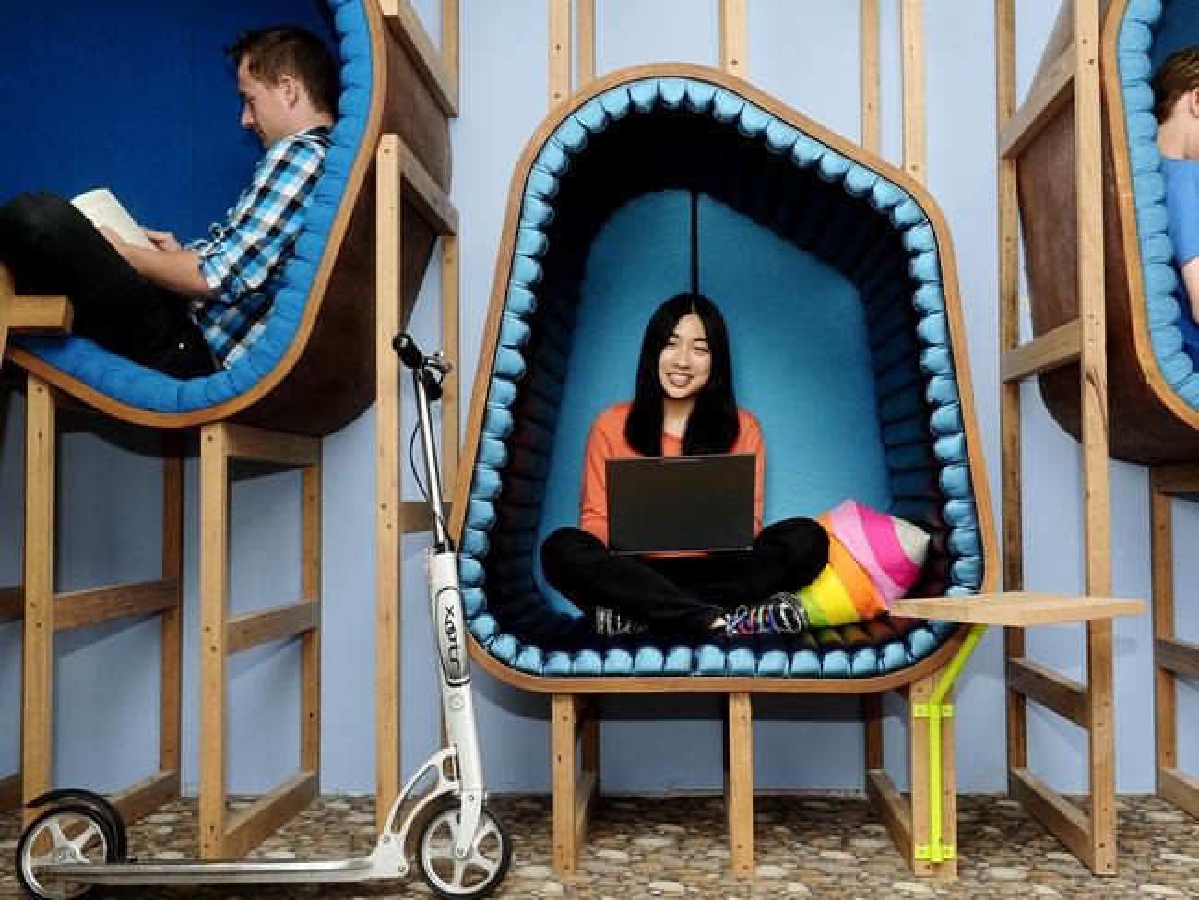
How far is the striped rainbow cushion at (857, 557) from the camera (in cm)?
204.3
